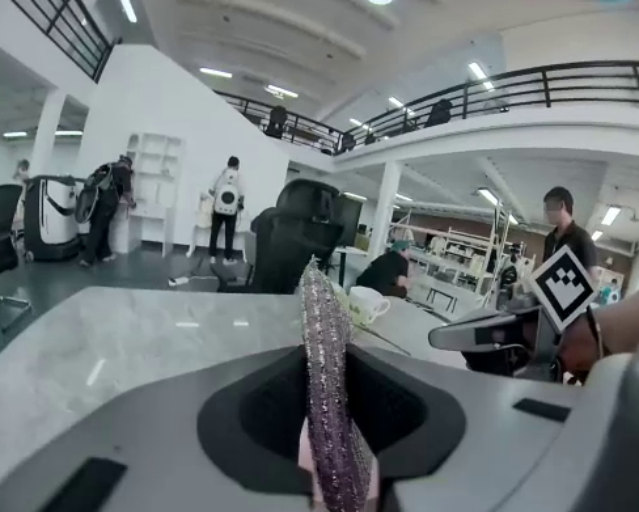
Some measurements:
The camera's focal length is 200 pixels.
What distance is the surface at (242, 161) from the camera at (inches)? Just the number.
127.1
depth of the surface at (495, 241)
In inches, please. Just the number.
79.7
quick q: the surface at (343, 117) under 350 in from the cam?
Yes.
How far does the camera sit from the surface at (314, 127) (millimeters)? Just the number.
4929
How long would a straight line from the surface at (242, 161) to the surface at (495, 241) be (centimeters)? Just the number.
413.9
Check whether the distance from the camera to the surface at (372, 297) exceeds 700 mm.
No.
